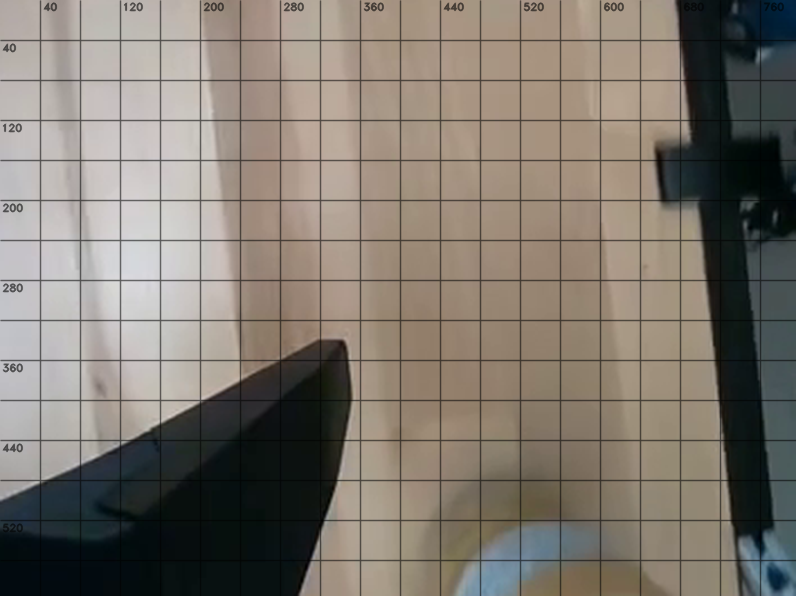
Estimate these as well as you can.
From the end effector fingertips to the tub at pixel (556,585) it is 10.0 centimeters.
